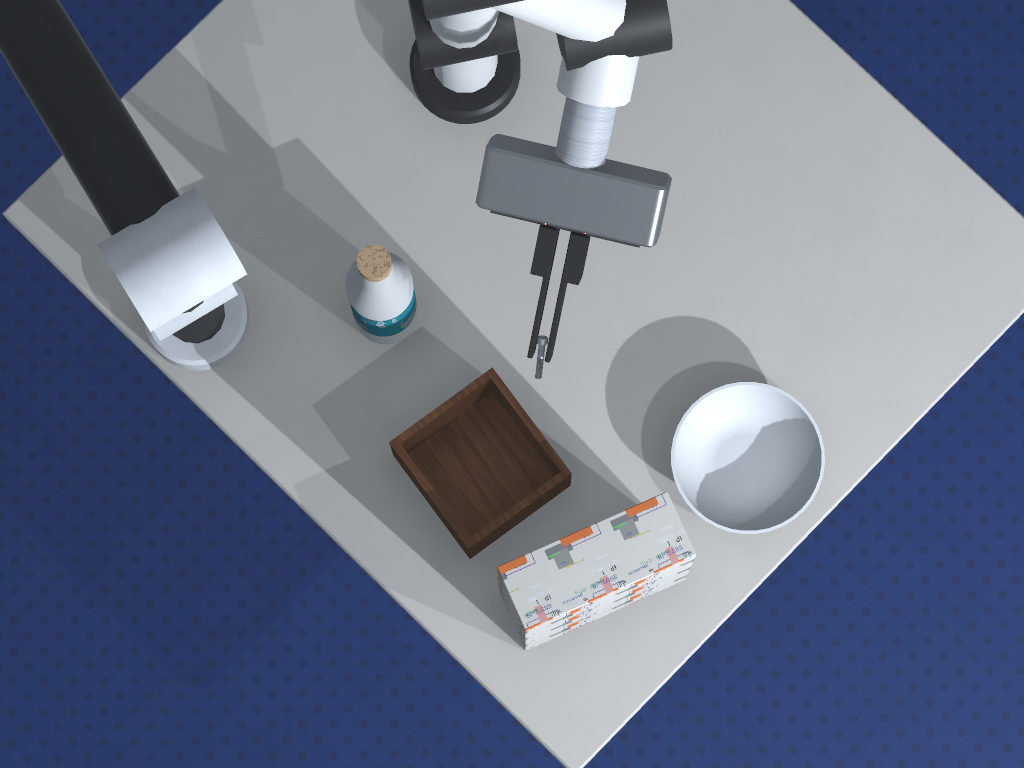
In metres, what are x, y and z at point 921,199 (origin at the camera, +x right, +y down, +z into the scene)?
(0.387, -0.174, 2.903)

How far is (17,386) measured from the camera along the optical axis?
3527 millimetres

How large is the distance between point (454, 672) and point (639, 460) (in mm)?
683

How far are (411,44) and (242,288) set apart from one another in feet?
0.936

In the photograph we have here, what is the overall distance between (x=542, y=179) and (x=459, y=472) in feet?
1.372

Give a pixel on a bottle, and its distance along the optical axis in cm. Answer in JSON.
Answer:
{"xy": [381, 295], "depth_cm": 271.6}

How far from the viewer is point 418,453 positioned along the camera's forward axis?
286.1 cm

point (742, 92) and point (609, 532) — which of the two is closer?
point (609, 532)

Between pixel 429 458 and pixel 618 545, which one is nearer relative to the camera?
pixel 618 545

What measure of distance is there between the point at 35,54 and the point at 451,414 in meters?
0.713

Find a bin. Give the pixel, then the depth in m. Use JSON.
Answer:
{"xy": [481, 463], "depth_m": 2.859}

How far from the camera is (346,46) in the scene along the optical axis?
9.619ft

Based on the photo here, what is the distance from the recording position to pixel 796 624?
11.401ft

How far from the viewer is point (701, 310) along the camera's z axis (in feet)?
9.468

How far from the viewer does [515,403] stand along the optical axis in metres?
2.790

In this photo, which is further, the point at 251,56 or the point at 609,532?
the point at 251,56

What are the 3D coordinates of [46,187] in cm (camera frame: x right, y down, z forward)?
(-44.1, -18.6, 291.0)

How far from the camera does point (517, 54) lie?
2.895 m

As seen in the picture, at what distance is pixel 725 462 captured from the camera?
2.857 m
